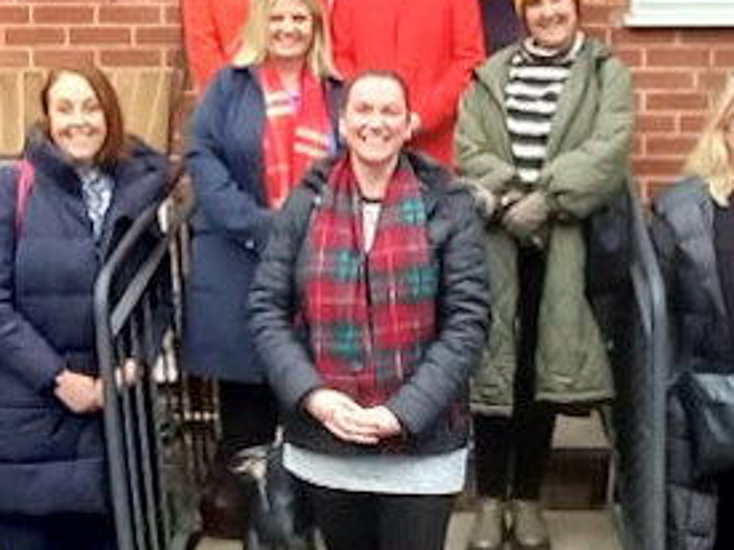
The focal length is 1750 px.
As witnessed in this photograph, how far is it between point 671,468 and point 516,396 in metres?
0.47

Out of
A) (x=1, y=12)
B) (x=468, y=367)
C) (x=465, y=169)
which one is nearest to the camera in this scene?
(x=468, y=367)

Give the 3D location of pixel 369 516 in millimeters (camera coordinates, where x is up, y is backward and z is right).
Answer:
(-550, -3974, 6)

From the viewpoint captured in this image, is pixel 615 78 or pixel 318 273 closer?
pixel 318 273

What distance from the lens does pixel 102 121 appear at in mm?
4492

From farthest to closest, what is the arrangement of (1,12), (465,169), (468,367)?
(1,12) > (465,169) > (468,367)

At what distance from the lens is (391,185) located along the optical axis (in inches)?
156

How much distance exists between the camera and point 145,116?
5.93 metres

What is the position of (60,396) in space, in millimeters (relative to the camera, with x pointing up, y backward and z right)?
(-311, -4451, -787)

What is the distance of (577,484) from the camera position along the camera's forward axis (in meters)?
5.41

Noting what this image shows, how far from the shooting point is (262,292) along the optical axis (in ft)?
13.0

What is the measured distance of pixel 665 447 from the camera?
4429mm

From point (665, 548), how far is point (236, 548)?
122 cm

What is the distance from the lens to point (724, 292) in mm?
4411

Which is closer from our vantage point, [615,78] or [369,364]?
[369,364]

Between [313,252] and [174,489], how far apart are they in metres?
1.52

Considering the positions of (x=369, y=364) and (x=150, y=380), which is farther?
(x=150, y=380)

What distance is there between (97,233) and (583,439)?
1797 mm

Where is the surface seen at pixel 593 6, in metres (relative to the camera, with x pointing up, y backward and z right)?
(0.91, -6.00, 0.77)

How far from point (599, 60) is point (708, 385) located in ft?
3.08

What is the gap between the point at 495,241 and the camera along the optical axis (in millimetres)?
4625

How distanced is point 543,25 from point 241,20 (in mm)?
926

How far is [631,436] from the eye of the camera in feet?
15.7
